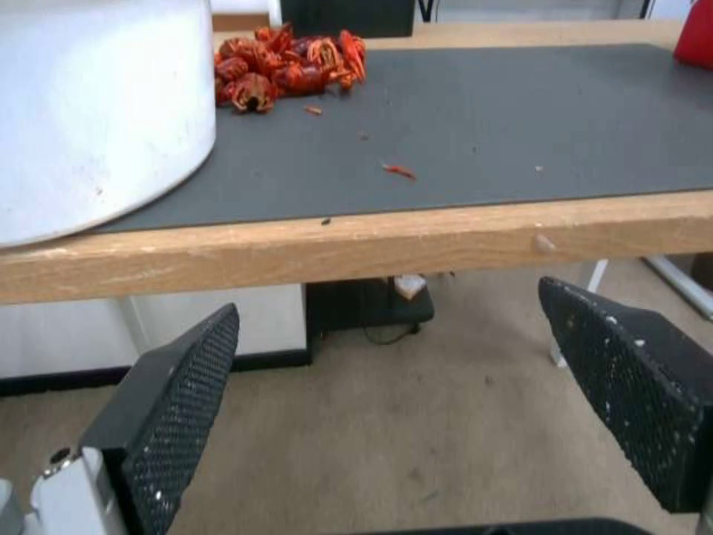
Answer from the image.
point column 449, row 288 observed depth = 1426 mm
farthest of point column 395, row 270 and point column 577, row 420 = point column 577, row 420
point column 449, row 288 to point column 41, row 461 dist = 1353 mm
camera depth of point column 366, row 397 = 1085 mm
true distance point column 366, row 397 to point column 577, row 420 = 612 mm
